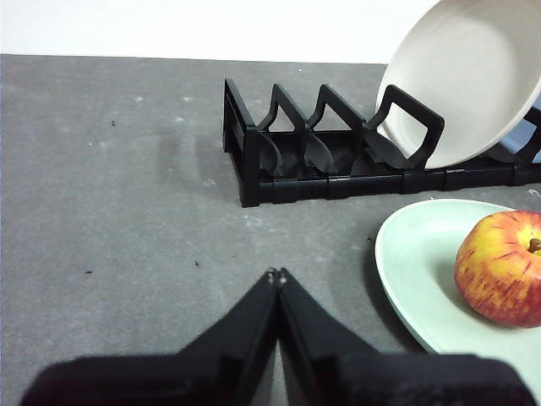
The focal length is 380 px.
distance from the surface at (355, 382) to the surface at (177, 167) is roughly 36.5 cm
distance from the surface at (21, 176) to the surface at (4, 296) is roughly 14.8 cm
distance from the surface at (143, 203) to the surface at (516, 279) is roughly 28.6 cm
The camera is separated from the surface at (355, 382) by 5.2 cm.
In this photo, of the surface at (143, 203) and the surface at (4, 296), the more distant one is the surface at (143, 203).
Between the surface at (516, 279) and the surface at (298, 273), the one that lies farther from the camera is the surface at (298, 273).
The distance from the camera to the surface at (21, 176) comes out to 35.3 cm.
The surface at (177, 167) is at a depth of 39.4 cm.
